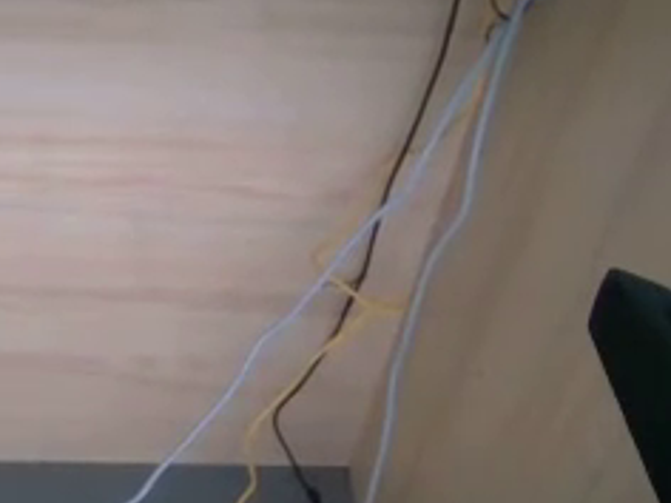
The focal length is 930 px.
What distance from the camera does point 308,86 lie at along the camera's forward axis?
2.844ft

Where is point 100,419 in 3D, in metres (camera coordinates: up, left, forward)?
(-0.212, 0.291, 1.121)

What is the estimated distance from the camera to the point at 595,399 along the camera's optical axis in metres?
0.688

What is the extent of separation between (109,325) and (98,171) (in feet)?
0.681

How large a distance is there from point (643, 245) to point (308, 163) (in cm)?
36.5

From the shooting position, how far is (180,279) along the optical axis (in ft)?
3.265

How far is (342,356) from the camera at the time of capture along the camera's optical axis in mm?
1102

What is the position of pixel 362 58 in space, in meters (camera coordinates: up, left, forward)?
(0.167, -0.020, 0.859)

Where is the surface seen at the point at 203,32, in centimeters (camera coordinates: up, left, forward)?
(18.6, 11.6, 81.8)

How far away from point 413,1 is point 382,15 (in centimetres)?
2.8

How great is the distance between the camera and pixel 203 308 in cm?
102.4

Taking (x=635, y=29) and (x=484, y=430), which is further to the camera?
(x=484, y=430)

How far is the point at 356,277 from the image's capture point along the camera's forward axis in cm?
102.4

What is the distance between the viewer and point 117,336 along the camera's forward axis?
1035mm

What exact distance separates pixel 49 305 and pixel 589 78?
0.586 metres

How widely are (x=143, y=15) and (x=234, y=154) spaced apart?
165 millimetres

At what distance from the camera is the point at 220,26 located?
817mm

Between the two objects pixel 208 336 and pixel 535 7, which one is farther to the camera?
pixel 208 336

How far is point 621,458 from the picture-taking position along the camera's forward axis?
25.65 inches

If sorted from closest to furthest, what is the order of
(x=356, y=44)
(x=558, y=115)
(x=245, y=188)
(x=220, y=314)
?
(x=558, y=115) → (x=356, y=44) → (x=245, y=188) → (x=220, y=314)

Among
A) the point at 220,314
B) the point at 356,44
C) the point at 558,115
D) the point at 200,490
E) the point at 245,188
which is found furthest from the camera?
the point at 200,490

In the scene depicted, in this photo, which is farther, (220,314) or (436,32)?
(220,314)

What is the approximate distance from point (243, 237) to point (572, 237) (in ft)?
1.180
